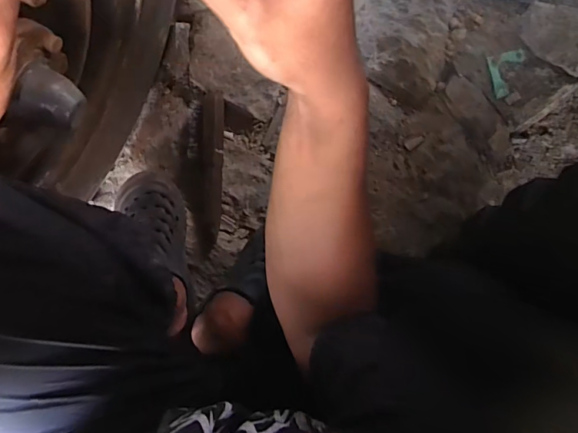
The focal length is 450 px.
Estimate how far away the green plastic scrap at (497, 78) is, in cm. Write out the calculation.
Endpoints: (490, 56), (500, 99)
Real span ≈ 7.3 cm
Span in pixels = √((500 − 490)² + (99 − 56)²) = 44 px
Depth = focal length × real span ÷ span in pixels = 450 × 7.3 ÷ 44 = 74.7 cm
